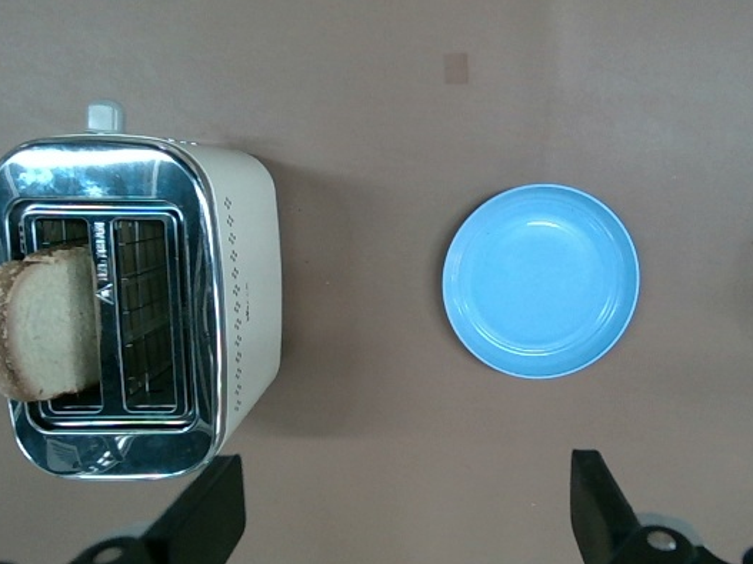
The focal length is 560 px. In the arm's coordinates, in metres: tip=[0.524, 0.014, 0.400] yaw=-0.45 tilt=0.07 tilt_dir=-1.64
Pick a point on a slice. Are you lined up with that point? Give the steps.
Slice: pixel (39, 299)
Going straight down, the gripper lands at: (425, 256)
Offset right in the picture: about -0.248 m
Offset up in the picture: about 0.009 m, ignoring height (the point only appears below the landing spot because of the viewpoint)
Picture right, in the arm's axes = (cos(yaw), sin(yaw)) = (cos(-0.45), sin(-0.45)) = (0.900, -0.435)
Picture up, in the arm's axes = (-sin(yaw), cos(yaw)) = (0.435, 0.900)
Move = offset right * picture right + offset up * picture up = -0.248 * (0.900, -0.435) + 0.009 * (0.435, 0.900) = (-0.219, 0.116) m
Goal = tip + move = (0.524, 0.014) + (-0.219, 0.116) = (0.305, 0.130) m
Length of the move = sqrt((-0.219)^2 + 0.116^2) = 0.248 m
Lined up (within 0.02 m)? 0.248 >= 0.02, so no
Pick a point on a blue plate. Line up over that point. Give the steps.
Blue plate: pixel (542, 263)
Going straight down, the gripper lands at: (425, 256)
Offset right in the picture: about 0.119 m
Offset up in the picture: about -0.009 m
Picture right, in the arm's axes = (cos(yaw), sin(yaw)) = (cos(-0.45), sin(-0.45)) = (0.900, -0.435)
Picture up, in the arm's axes = (-sin(yaw), cos(yaw)) = (0.435, 0.900)
Move = offset right * picture right + offset up * picture up = 0.119 * (0.900, -0.435) + (-0.009) * (0.435, 0.900) = (0.103, -0.060) m
Goal = tip + move = (0.524, 0.014) + (0.103, -0.060) = (0.627, -0.046) m
Length of the move = sqrt(0.103^2 + (-0.060)^2) = 0.119 m
Lined up before moving (within 0.02 m)? 0.119 >= 0.02, so no
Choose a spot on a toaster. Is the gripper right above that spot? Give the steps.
Toaster: pixel (173, 217)
Going straight down, the gripper lands at: (425, 256)
Offset right in the picture: about -0.168 m
Offset up in the picture: about 0.059 m
Picture right, in the arm's axes = (cos(yaw), sin(yaw)) = (cos(-0.45), sin(-0.45)) = (0.900, -0.435)
Picture up, in the arm's axes = (-sin(yaw), cos(yaw)) = (0.435, 0.900)
Move = offset right * picture right + offset up * picture up = -0.168 * (0.900, -0.435) + 0.059 * (0.435, 0.900) = (-0.126, 0.126) m
Goal = tip + move = (0.524, 0.014) + (-0.126, 0.126) = (0.398, 0.140) m
Length of the move = sqrt((-0.126)^2 + 0.126^2) = 0.178 m
Lined up (within 0.02 m)? 0.178 >= 0.02, so no
